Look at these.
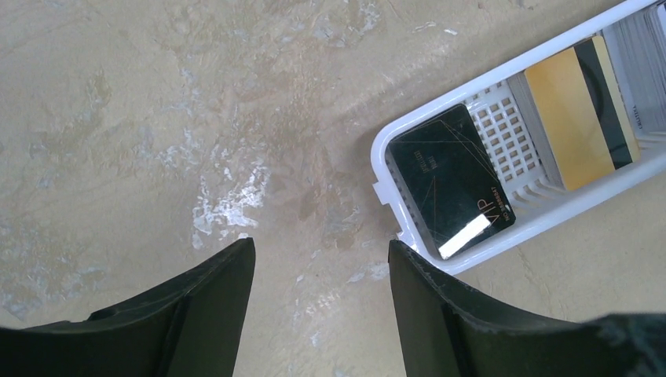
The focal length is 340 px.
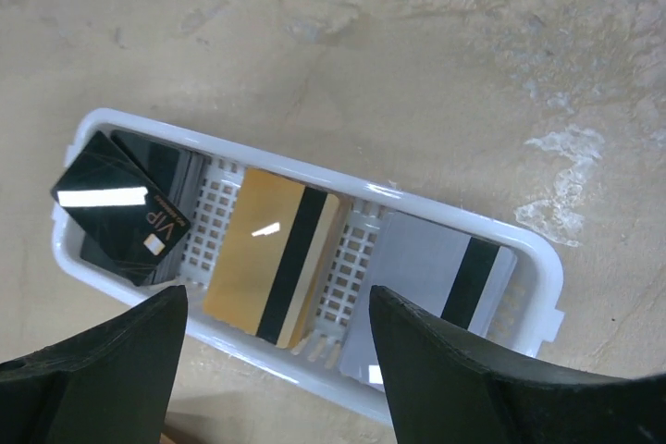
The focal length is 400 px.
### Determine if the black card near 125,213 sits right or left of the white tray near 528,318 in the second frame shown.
Left

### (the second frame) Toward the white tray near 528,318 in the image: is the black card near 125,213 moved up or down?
Down

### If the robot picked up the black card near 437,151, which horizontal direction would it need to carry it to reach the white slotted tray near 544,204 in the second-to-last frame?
Right

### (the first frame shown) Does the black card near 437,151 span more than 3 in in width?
No

